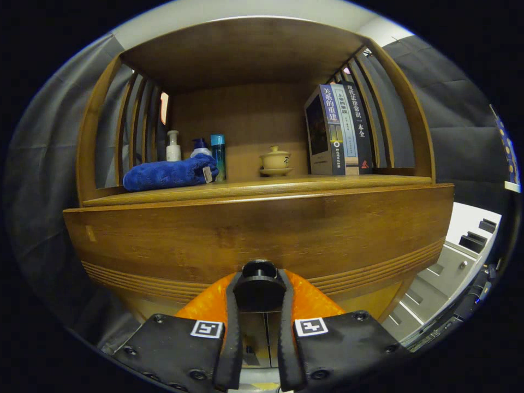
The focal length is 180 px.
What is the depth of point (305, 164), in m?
0.542
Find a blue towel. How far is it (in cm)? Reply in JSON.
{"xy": [164, 173], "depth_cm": 30.9}
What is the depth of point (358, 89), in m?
0.307
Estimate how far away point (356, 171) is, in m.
0.353
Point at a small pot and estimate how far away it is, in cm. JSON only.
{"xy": [275, 160], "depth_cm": 45.8}
